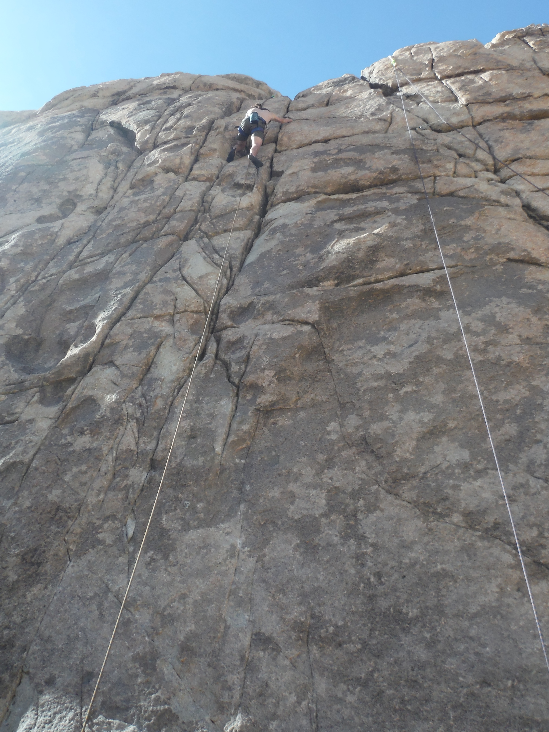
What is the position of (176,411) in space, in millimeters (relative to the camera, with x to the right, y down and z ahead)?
(-958, 434, 4748)

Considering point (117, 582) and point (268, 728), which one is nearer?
point (268, 728)

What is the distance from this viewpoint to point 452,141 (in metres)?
6.54

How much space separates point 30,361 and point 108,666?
3.64m

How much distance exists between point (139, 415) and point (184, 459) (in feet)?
2.51

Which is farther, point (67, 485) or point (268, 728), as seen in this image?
point (67, 485)

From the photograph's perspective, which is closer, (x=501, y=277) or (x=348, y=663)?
(x=348, y=663)

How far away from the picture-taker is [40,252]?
7007 mm

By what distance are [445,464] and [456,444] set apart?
21 centimetres

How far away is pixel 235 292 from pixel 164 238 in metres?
1.71

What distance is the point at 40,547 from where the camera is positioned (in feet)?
13.7

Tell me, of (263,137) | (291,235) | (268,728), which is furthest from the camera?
(263,137)

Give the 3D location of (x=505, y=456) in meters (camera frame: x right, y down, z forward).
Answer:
(1.77, 0.69, 3.64)

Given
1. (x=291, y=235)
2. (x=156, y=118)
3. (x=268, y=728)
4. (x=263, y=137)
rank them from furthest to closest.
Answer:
(x=156, y=118), (x=263, y=137), (x=291, y=235), (x=268, y=728)

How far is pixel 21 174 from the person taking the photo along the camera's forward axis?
8.40 meters

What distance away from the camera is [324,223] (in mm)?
5950

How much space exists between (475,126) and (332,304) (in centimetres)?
413

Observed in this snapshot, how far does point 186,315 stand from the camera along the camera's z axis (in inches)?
219

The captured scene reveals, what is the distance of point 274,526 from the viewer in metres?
3.82

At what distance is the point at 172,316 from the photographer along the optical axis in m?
5.59

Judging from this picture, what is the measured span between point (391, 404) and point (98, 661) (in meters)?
2.93

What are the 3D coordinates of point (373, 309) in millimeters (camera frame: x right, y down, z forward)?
(1044, -603, 4955)

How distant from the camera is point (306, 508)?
3836 mm
